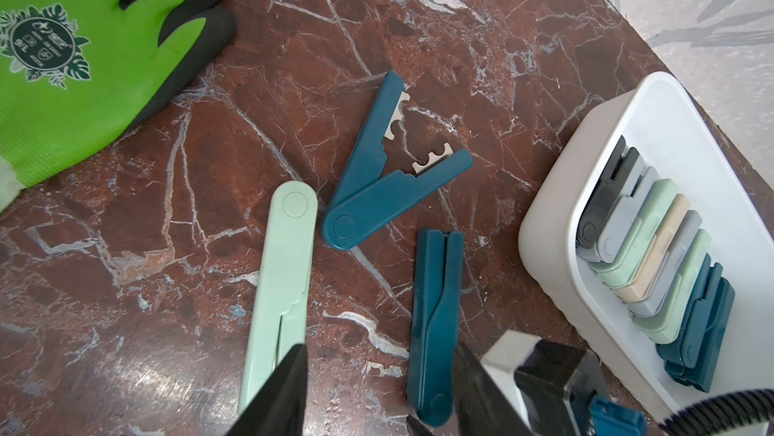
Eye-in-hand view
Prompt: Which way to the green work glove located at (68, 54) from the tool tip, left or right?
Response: I'm going with left.

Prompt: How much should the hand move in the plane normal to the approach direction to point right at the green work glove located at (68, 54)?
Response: It's 17.8 centimetres left and 8.0 centimetres up in the gripper's frame.

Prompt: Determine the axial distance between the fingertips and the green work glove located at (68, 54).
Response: The green work glove located at (68, 54): 12.1 centimetres.

